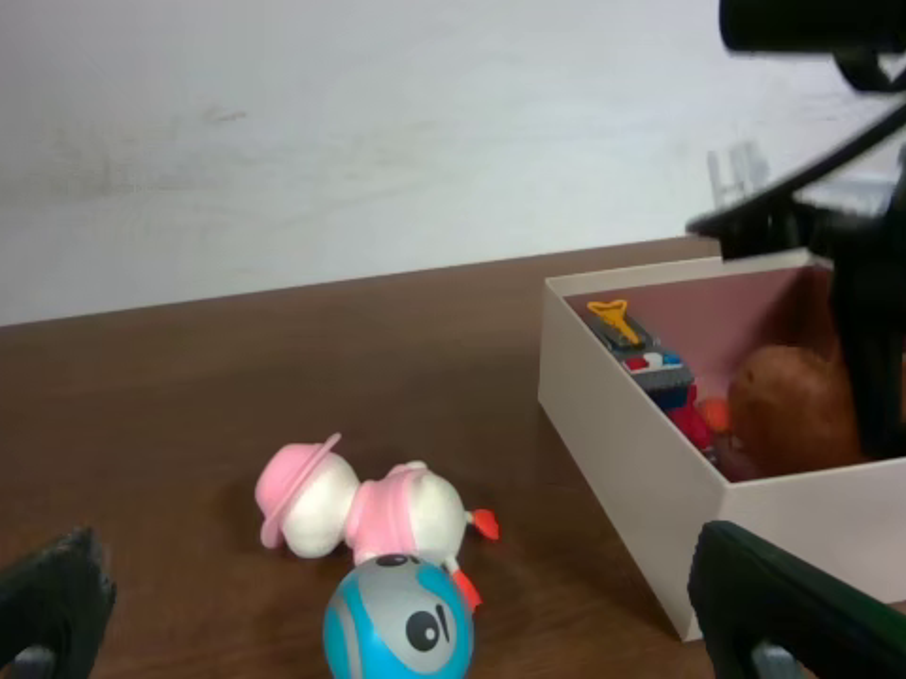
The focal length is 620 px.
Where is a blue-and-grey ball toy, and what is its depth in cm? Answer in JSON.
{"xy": [397, 615], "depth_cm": 21.9}
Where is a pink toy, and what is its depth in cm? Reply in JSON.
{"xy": [397, 515], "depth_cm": 28.4}
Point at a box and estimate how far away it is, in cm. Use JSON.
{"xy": [891, 521], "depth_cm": 23.9}
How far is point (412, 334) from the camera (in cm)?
52.3
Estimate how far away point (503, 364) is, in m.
0.47
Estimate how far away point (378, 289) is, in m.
0.61
